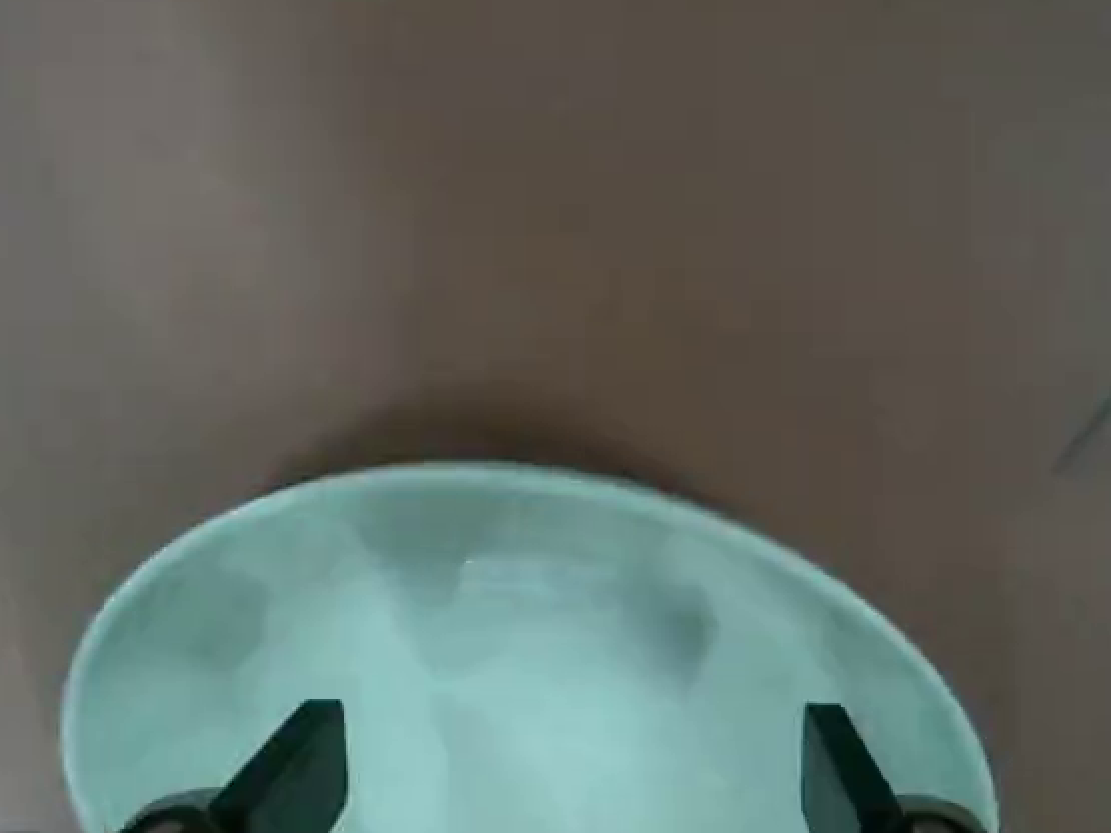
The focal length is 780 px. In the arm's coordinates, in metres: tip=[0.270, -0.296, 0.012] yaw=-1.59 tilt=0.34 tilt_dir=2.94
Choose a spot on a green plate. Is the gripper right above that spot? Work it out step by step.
Green plate: at (559, 653)
Where the gripper would land: (589, 654)
Offset right in the picture ≈ -0.007 m
Offset up in the picture ≈ 0.000 m
Picture right, in the arm's axes = (cos(yaw), sin(yaw)) = (cos(-1.59), sin(-1.59)) = (-0.019, -1.000)
Picture up, in the arm's axes = (-sin(yaw), cos(yaw)) = (1.000, -0.019)
Move = offset right × picture right + offset up × picture up = -0.007 × (-0.019, -1.000) + 0.000 × (1.000, -0.019) = (0.000, 0.007) m
New position = tip + move = (0.270, -0.296) + (0.000, 0.007) = (0.270, -0.289) m
Length of the move = √(0.000² + 0.007²) = 0.007 m
Lined up (within 0.02 m)? 0.007 < 0.02, so yes
